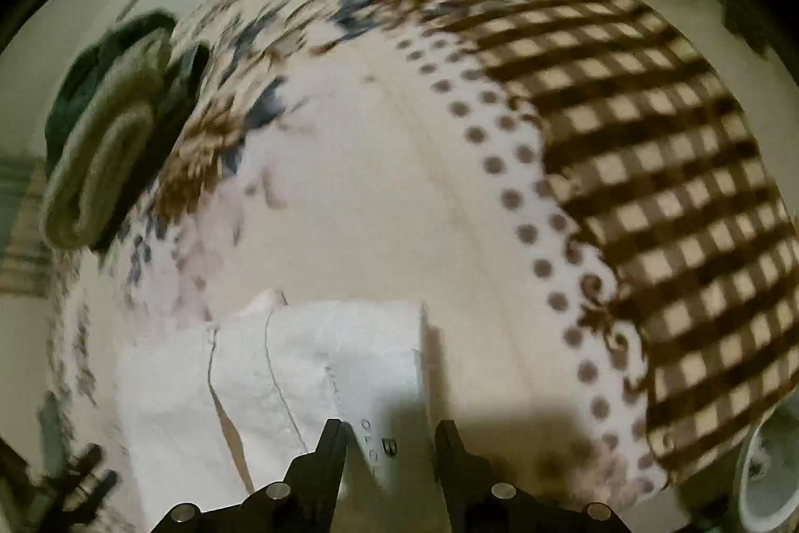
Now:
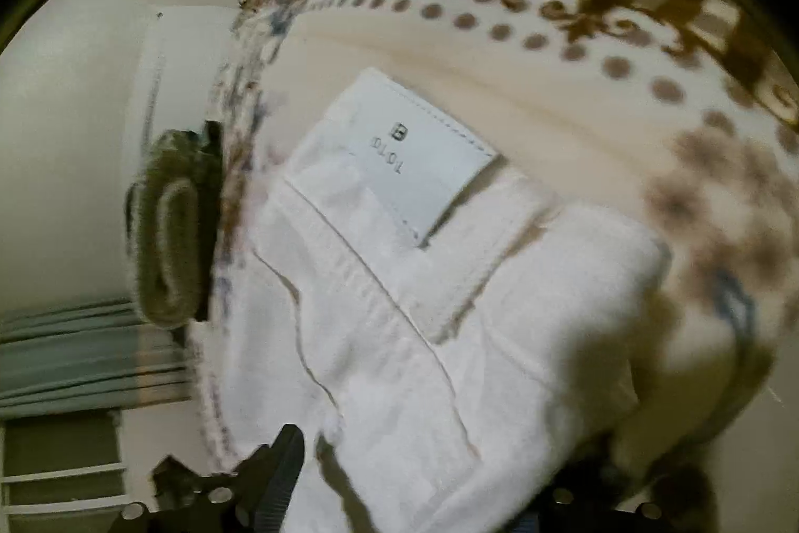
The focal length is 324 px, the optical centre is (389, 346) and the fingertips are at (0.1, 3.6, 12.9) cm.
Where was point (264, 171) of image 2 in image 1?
[250, 197]
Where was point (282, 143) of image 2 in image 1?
[284, 186]
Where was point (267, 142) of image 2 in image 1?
[266, 161]
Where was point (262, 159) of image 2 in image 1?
[253, 177]
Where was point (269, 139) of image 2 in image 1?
[270, 159]
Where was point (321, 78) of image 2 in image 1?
[361, 162]
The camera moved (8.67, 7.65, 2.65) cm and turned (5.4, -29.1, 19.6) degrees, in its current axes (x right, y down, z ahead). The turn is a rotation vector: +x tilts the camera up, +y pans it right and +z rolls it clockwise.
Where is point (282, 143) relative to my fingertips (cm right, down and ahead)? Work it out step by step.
Same point in image 1: (284, 186)
Lens distortion: large, but it has little effect on this depth
With the camera's turn undone = (284, 186) rotated by (-5.4, 29.1, -19.6) degrees = (412, 244)
Disparity in x = 412 - 282 = 130 px
Pixels from centre = 412 - 389 = 23 px
Depth = (focal length * move right - pixels from centre * move ahead) / disparity = (324 * 8.67 - 23 * 2.65) / 130 = (2809.08 - 60.95) / 130 = 2748.13 / 130 = 21.1 cm
Right of the camera: about -8.6 cm
Down from the camera: about -16.2 cm
Offset = (right, down, depth) - fingertips = (-8.6, -16.2, 21.1) - (0.1, 3.6, 12.9) = (-8.7, -19.8, 8.2) cm
Between the fingers? no
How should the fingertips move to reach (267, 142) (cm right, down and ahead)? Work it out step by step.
Same point in image 1: (266, 161)
Lens distortion: large, but it has little effect on this depth
With the camera's turn undone = (266, 161) rotated by (-5.4, 29.1, -19.6) degrees = (392, 232)
Disparity in x = 392 - 267 = 125 px
Pixels from centre = 392 - 389 = 3 px
Depth = (focal length * move right - pixels from centre * move ahead) / disparity = (324 * 8.67 - 3 * 2.65) / 125 = (2809.08 - 7.95) / 125 = 2801.13 / 125 = 22.4 cm
Right of the camera: about -10.5 cm
Down from the camera: about -17.6 cm
Offset = (right, down, depth) - fingertips = (-10.5, -17.6, 22.4) - (0.1, 3.6, 12.9) = (-10.6, -21.2, 9.5) cm
Between the fingers? no
